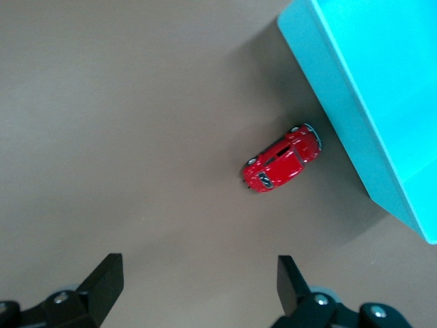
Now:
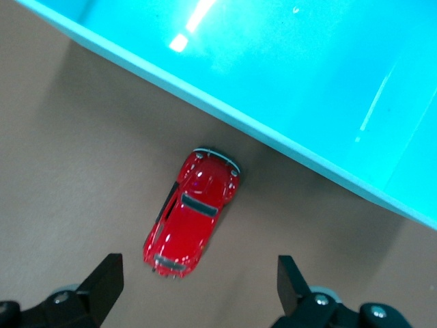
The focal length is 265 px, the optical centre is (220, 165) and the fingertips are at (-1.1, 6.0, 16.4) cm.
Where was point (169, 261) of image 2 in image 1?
[268, 179]
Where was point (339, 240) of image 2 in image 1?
[344, 213]
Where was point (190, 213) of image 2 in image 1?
[293, 158]
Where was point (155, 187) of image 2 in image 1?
[269, 133]
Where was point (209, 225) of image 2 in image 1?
[298, 169]
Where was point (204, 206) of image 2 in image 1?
[300, 158]
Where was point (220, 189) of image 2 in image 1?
[310, 153]
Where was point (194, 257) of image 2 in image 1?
[281, 183]
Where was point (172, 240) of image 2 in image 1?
[276, 168]
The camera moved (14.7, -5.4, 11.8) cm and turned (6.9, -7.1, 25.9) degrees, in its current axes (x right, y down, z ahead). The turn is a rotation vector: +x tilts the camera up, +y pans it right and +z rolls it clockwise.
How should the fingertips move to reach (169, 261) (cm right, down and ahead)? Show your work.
In image 1: (268, 179)
Lens distortion: small
Without the rotation = (268, 179) rotated by (-6.9, 7.1, -25.9) degrees = (311, 180)
Parallax in x = 311 - 169 = 142 px
Pixels from centre = 311 - 220 = 91 px
Depth = (focal length * move right - pixels from centre * move ahead) / parallax = (265 * 14.7 - 91 * 11.8) / 142 = (3895.5 - 1073.8) / 142 = 2821.7 / 142 = 19.9 cm
Right of the camera = (x - centre x) * depth / focal length = (169 - 220) * 19.9 / 265 = -3.8 cm
Down from the camera = (y - centre y) * depth / focal length = (261 - 165) * 19.9 / 265 = 7.2 cm
Offset = (right, down, depth) - fingertips = (-3.8, 7.2, 19.9) - (-1.1, 6.0, 16.4) = (-2.7, 1.2, 3.5) cm
Between the fingers? no
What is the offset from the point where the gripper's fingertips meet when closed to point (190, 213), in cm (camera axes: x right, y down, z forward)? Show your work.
In image 1: (293, 158)
Lens distortion: small
Without the rotation = (293, 158) rotated by (-6.9, 7.1, -25.9) degrees = (325, 149)
Parallax in x = 325 - 190 = 135 px
Pixels from centre = 325 - 220 = 105 px
Depth = (focal length * move right - pixels from centre * move ahead) / parallax = (265 * 14.7 - 105 * 11.8) / 135 = (3895.5 - 1239) / 135 = 2656.5 / 135 = 19.7 cm
Right of the camera = (x - centre x) * depth / focal length = (190 - 220) * 19.7 / 265 = -2.2 cm
Down from the camera = (y - centre y) * depth / focal length = (213 - 165) * 19.7 / 265 = 3.6 cm
Offset = (right, down, depth) - fingertips = (-2.2, 3.6, 19.7) - (-1.1, 6.0, 16.4) = (-1.1, -2.4, 3.3) cm
Between the fingers? no
